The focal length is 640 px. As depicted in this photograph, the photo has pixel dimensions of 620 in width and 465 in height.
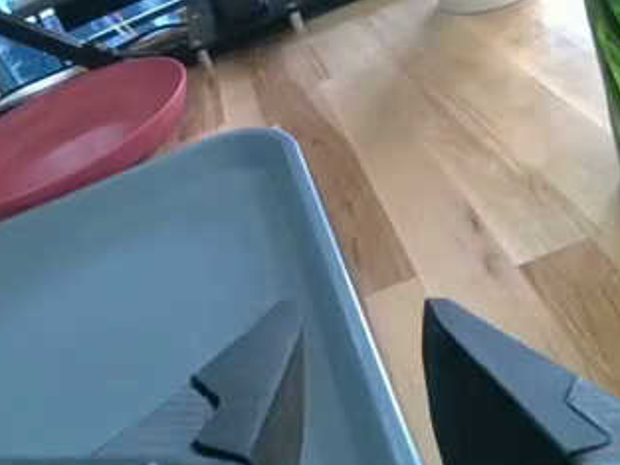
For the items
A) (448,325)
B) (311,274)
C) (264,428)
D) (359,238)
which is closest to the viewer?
(264,428)

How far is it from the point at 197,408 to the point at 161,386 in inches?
10.61

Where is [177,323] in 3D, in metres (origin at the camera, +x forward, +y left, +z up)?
(0.359, 0.074, -0.050)

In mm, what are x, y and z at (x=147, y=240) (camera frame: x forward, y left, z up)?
(438, 110, -5)

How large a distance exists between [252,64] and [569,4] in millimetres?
298

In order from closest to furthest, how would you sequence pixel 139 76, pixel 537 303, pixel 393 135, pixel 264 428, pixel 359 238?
pixel 264 428
pixel 537 303
pixel 359 238
pixel 393 135
pixel 139 76

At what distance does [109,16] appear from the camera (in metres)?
1.051

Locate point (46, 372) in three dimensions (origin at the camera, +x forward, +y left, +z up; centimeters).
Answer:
(36.3, 14.8, -7.9)

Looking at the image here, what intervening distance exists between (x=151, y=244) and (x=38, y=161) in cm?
25.2

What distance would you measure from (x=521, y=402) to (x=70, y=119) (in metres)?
0.654

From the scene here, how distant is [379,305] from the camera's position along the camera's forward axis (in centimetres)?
32.2

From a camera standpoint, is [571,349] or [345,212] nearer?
[571,349]

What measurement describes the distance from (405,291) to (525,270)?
5.9 cm

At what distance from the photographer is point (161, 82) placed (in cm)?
61.9

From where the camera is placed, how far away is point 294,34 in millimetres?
675

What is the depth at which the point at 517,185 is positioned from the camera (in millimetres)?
358

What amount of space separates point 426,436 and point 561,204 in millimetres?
150

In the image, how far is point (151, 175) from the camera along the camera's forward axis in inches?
19.05

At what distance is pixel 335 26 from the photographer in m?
0.655

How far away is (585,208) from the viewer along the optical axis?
1.070ft

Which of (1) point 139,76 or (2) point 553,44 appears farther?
(1) point 139,76

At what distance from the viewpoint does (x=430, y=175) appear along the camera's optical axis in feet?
1.295
